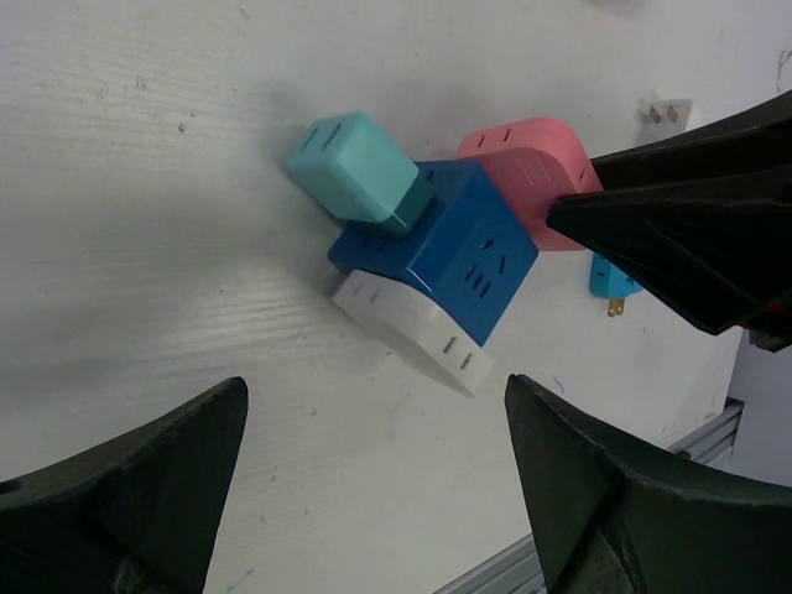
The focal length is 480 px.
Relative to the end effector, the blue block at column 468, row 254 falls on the right.
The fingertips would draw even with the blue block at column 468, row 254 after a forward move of 61 millimetres.
